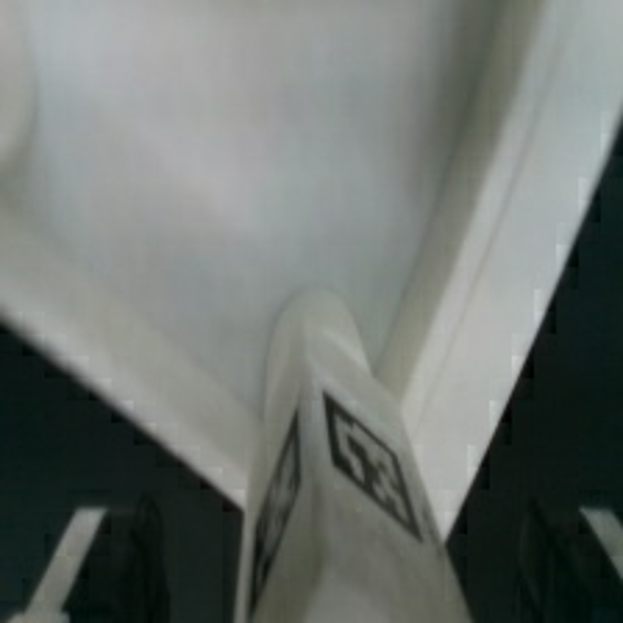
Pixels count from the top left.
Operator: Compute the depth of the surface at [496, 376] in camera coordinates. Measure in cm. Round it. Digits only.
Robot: 13
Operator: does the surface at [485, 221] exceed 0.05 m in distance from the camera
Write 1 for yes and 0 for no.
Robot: 1
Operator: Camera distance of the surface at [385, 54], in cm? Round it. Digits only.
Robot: 14
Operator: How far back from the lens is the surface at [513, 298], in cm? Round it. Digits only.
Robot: 13
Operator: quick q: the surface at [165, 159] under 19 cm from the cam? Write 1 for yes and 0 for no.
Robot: 1
